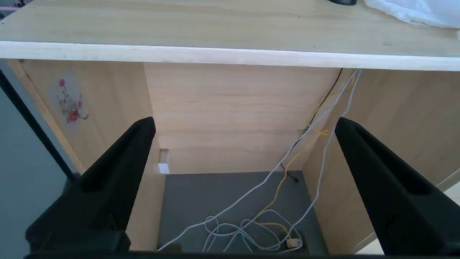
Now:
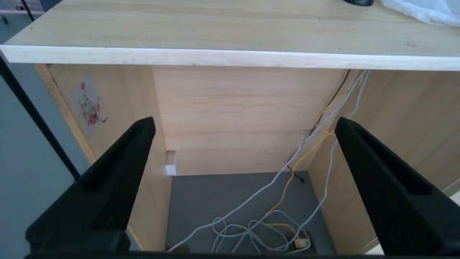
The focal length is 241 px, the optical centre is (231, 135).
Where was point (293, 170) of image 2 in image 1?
[286, 170]
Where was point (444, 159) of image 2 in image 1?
[431, 159]
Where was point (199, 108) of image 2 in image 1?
[191, 106]
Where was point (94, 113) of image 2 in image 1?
[75, 110]
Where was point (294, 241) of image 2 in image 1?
[286, 240]
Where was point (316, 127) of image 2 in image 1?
[309, 127]
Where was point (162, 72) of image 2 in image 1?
[154, 70]
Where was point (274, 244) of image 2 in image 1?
[266, 243]
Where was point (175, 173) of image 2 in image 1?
[168, 171]
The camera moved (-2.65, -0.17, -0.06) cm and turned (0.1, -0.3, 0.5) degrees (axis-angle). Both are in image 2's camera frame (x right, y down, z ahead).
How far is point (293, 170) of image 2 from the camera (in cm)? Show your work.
In image 1: (286, 170)
Lens distortion: small
Without the rotation = (286, 170) rotated by (-0.1, 0.3, -0.5) degrees = (288, 170)
Shift in x = 288 − 293 = -5 px, too small to triangulate
Estimated depth ≈ 131.3 cm
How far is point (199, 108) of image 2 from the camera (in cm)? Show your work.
In image 1: (191, 106)
Lens distortion: small
Without the rotation = (191, 106) rotated by (-0.1, 0.3, -0.5) degrees = (192, 107)
Shift in x = 192 − 199 = -7 px, too small to triangulate
Estimated depth ≈ 93.2 cm
